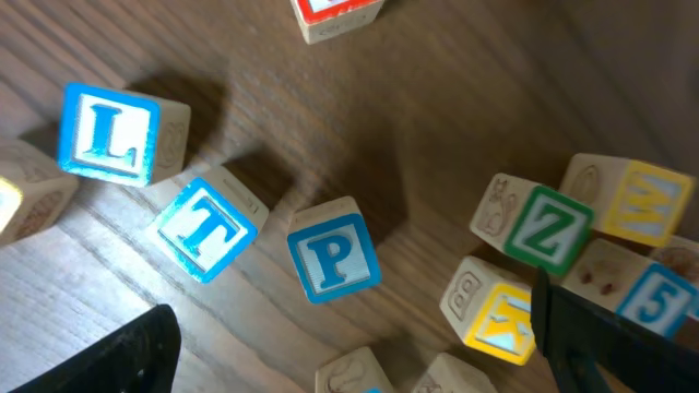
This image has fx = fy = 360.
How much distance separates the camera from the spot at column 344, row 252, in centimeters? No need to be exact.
Approximately 13 cm.
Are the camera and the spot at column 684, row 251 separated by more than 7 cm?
Yep.
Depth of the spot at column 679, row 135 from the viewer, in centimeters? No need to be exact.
Approximately 17 cm.
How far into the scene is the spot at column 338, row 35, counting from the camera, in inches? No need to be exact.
Approximately 6 in.
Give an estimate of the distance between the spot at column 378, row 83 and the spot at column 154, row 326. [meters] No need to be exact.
Approximately 0.12 m.
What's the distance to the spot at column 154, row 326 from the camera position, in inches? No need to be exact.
Approximately 3 in.
